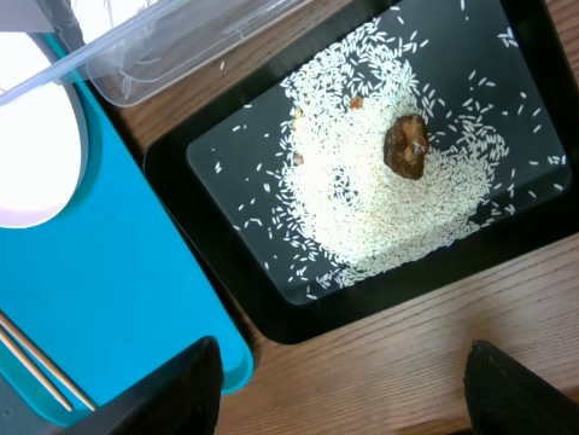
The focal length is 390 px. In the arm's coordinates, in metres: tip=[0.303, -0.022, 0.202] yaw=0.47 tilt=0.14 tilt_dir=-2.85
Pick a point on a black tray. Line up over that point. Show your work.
Black tray: pixel (292, 318)
Where the gripper would land: (383, 154)
Error right in the image ≈ -0.071 m
Error up in the image ≈ -0.146 m
Image right, in the arm's axes = (cos(yaw), sin(yaw)) = (cos(0.47), sin(0.47)) = (0.892, 0.453)
Image up, in the arm's axes = (-sin(yaw), cos(yaw)) = (-0.453, 0.892)
Move = error right * image right + error up * image up = -0.071 * (0.892, 0.453) + (-0.146) * (-0.453, 0.892) = (0.003, -0.162) m
Target = tip + move = (0.303, -0.022) + (0.003, -0.162) = (0.306, -0.184) m
Distance to move = sqrt(0.003^2 + (-0.162)^2) = 0.162 m
Lined up before moving (within 0.02 m)? 0.162 >= 0.02, so no
